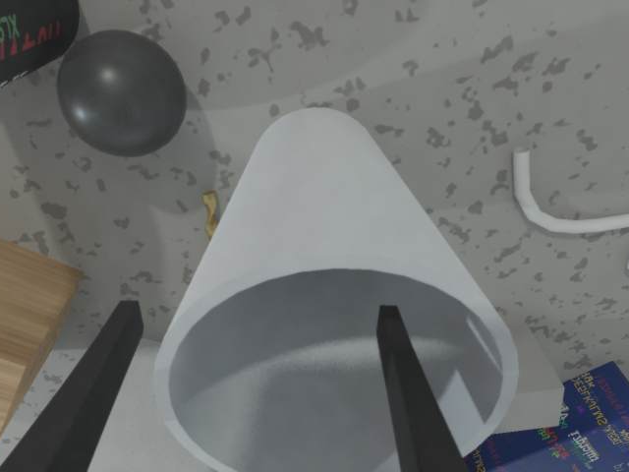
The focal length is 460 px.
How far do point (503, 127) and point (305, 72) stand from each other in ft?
0.261

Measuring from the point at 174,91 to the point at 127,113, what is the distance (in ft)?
0.055

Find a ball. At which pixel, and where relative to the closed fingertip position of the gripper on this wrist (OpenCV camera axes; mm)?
(121, 93), offset (-41, -62, 10)

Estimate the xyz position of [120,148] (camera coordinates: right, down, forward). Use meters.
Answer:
(-0.061, -0.027, 0.144)

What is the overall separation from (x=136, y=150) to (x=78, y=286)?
0.328ft

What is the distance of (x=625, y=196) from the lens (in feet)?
0.660

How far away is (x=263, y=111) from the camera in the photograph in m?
0.175

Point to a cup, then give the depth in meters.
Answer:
(316, 329), 0.153 meters

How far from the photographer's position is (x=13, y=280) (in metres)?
0.189

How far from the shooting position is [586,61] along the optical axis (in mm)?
170

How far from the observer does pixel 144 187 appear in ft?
0.625

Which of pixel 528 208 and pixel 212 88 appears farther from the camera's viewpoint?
pixel 528 208

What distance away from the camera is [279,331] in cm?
14.8

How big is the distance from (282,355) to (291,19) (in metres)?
0.112

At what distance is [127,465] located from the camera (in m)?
0.183

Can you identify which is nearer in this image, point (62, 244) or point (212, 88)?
point (212, 88)

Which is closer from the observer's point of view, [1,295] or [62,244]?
[1,295]

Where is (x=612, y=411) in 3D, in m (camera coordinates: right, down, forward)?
(0.150, 0.088, 0.239)

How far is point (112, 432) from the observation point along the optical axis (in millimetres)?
192
